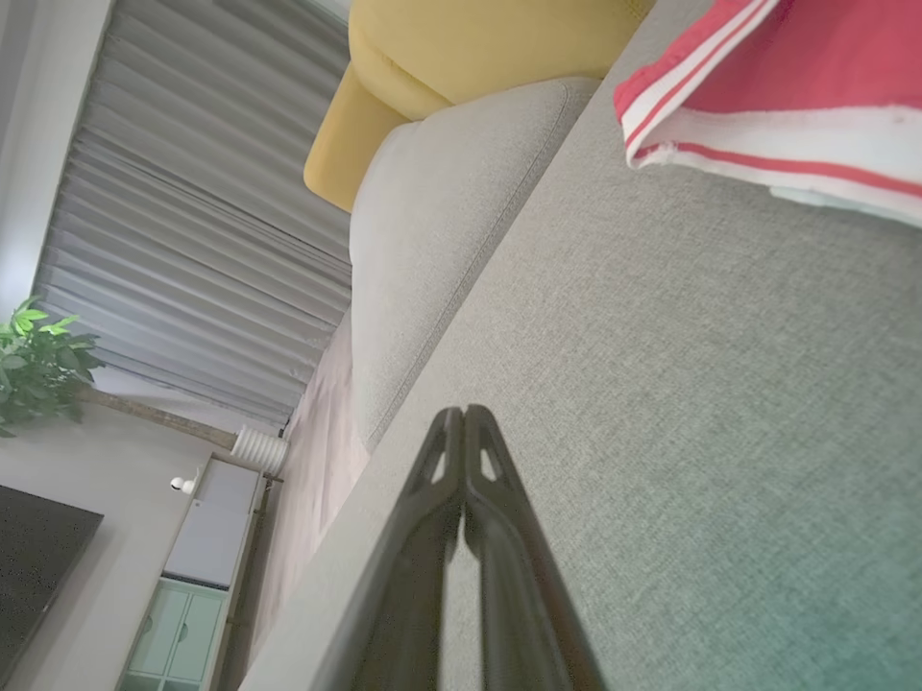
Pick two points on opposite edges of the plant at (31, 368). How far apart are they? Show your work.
Real size: about 62.1 cm
Edge pixels: (7, 321), (56, 417)
Apparent size = sqrt((56 - 7)^2 + (417 - 321)^2) = 108 px
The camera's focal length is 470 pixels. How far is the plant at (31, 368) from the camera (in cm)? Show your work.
Depth = focal length * real size / apparent size = 470 * 62.1 / 108 = 270.2 cm
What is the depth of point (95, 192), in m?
3.010
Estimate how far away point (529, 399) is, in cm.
23.3
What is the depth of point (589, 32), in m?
0.490
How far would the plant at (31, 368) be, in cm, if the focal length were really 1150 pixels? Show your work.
Depth = focal length * real size / apparent size = 1150 * 62.1 / 108 = 661.2 cm
